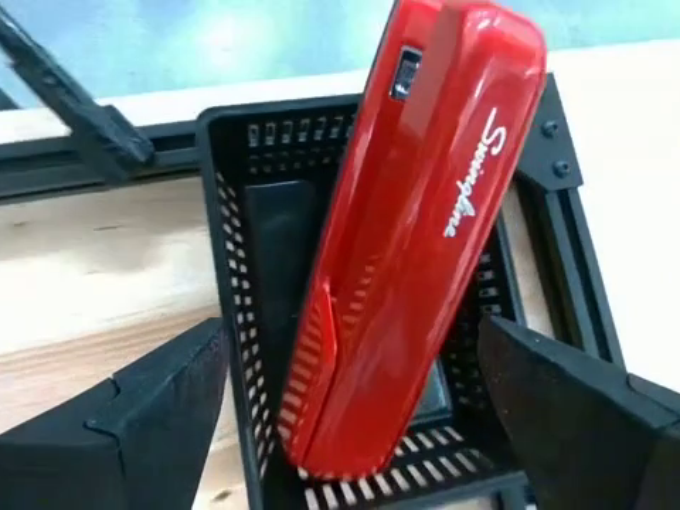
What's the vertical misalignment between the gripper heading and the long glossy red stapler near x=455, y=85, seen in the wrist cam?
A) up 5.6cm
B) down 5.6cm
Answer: A
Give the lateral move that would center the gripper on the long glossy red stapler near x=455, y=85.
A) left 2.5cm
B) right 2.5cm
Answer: B
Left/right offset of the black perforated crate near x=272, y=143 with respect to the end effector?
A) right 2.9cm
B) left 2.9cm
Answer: B
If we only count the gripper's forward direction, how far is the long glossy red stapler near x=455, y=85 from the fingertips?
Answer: 3.1cm
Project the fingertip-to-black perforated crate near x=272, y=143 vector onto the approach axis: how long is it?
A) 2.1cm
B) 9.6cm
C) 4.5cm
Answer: B
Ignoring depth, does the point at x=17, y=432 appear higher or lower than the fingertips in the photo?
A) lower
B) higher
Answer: A
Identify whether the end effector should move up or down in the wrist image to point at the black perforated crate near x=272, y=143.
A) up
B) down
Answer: A
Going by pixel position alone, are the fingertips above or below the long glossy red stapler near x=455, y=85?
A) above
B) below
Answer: B
